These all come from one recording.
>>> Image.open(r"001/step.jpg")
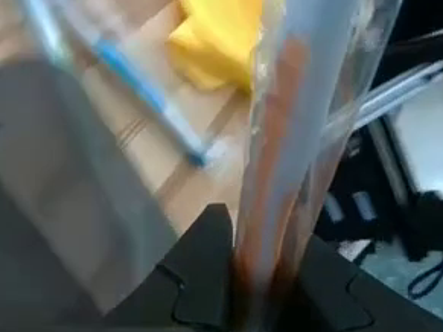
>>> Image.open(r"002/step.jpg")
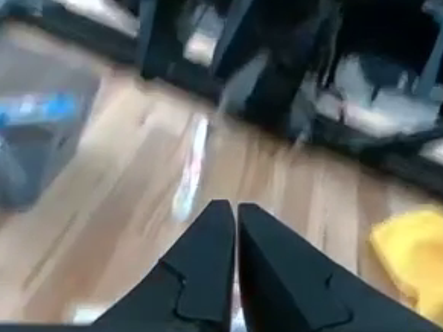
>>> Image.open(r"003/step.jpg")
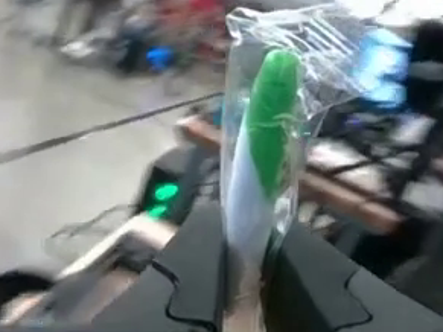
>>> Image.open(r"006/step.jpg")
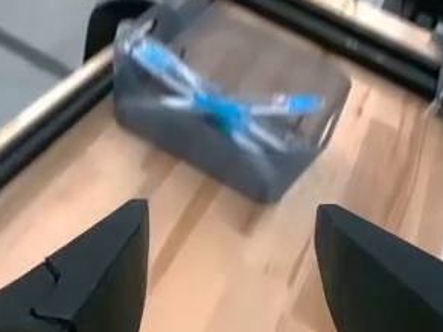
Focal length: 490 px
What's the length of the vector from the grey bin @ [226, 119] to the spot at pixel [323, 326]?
In the real scene, the grey bin @ [226, 119] and the spot at pixel [323, 326] are separated by 19.3 cm, point to point.
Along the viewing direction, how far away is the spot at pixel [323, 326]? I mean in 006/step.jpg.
The camera is separated from the spot at pixel [323, 326] by 38.1 cm.
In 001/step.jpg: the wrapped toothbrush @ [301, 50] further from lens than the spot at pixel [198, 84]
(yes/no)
No
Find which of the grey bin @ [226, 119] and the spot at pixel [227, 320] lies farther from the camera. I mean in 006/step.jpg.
Ranking the grey bin @ [226, 119] and the spot at pixel [227, 320] by depth, the farther comes out as the grey bin @ [226, 119].
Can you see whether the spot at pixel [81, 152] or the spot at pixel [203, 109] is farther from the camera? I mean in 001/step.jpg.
Between the spot at pixel [81, 152] and the spot at pixel [203, 109], the one lying at greater depth is the spot at pixel [203, 109].
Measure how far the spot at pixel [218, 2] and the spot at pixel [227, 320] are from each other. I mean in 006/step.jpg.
Taking depth into account, the spot at pixel [218, 2] and the spot at pixel [227, 320] are 43.5 cm apart.
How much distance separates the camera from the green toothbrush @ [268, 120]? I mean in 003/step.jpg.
The green toothbrush @ [268, 120] is at a depth of 7.8 cm.
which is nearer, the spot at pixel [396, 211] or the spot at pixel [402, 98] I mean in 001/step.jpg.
In the comparison between the spot at pixel [396, 211] and the spot at pixel [402, 98], the closer to the camera is the spot at pixel [402, 98].
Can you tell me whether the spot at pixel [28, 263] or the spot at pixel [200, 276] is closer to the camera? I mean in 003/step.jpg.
From the camera's viewpoint, the closer of the spot at pixel [28, 263] and the spot at pixel [200, 276] is the spot at pixel [200, 276].
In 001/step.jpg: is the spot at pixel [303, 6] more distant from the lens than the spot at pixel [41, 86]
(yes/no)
No
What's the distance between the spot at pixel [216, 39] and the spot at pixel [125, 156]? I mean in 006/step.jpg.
The segment joining the spot at pixel [216, 39] and the spot at pixel [125, 156] has a length of 17.7 cm.
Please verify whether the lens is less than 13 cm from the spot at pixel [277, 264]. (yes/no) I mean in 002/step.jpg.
Yes
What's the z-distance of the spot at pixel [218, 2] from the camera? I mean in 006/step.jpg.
The camera sees the spot at pixel [218, 2] at a depth of 64.7 cm.
